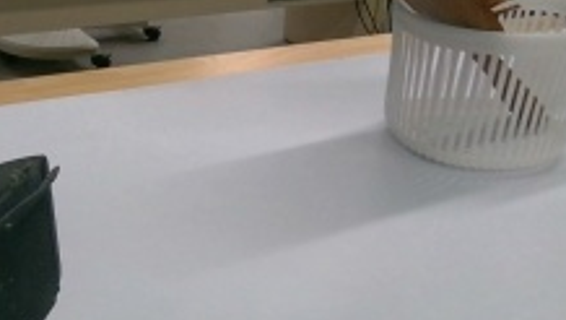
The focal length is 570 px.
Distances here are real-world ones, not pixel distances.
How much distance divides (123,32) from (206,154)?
1.984 m

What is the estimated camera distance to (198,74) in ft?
1.721

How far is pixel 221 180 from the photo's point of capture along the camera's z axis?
34.3cm

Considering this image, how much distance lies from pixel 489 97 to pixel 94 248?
24.0cm

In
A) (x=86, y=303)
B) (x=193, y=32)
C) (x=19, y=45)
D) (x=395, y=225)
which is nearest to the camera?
(x=86, y=303)

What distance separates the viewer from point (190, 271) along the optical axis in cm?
27.4

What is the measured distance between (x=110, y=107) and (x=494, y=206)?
273mm

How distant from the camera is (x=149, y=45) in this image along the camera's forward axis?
2.147m

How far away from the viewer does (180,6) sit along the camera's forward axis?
1522 mm

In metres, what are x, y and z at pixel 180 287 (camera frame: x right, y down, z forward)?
(-0.048, 0.060, 0.264)

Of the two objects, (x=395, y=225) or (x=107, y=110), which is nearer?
(x=395, y=225)

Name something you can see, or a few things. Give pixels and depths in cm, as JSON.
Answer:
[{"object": "basket", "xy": [497, 97], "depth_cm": 34.0}]

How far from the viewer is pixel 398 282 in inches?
10.91

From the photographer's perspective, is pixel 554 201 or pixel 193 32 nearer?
pixel 554 201

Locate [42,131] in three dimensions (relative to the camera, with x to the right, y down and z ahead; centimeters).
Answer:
(-16.5, -2.0, 37.9)

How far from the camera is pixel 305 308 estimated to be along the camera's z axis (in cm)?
25.8

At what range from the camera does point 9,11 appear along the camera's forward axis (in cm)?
133.1

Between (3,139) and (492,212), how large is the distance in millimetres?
313
